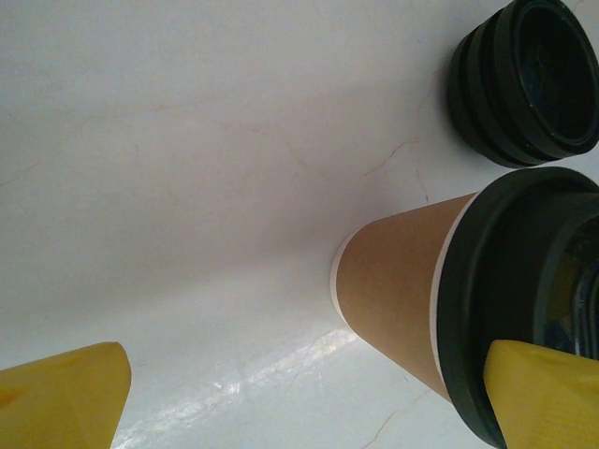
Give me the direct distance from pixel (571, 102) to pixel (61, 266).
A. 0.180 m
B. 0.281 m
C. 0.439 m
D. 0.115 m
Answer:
B.
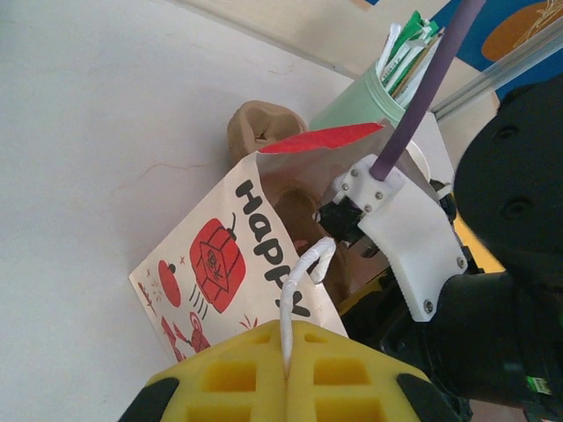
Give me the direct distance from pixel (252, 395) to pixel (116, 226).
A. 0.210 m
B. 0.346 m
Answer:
B.
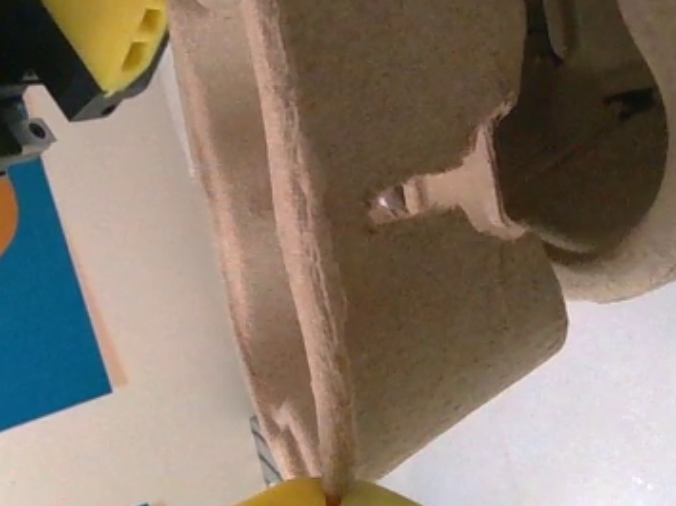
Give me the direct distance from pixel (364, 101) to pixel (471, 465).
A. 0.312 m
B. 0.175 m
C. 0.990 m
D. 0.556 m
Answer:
A.
